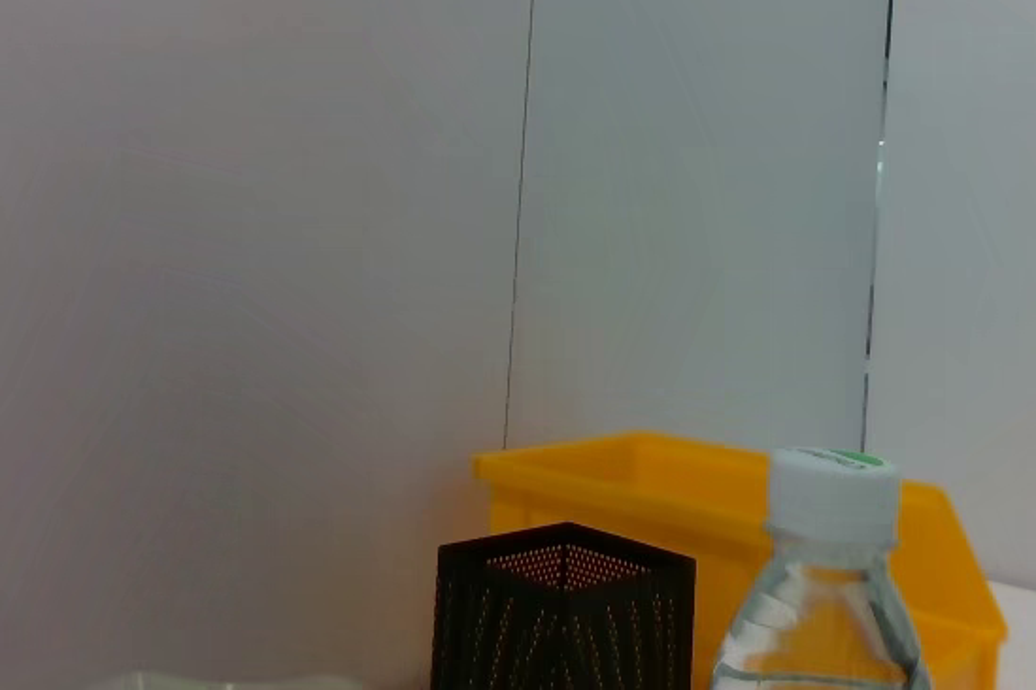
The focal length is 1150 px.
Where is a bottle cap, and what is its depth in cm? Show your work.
Location: (827, 496)
Opposite edges: (771, 492), (899, 500)
Apparent size = sqrt((899 - 771)^2 + (500 - 492)^2) = 128 px
Physical size ≈ 3.0 cm
Depth = focal length * physical size / apparent size = 1150 * 3.0 / 128 = 27.0 cm
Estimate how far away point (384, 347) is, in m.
0.550
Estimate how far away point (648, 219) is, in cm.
70.8
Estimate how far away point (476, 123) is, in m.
0.591
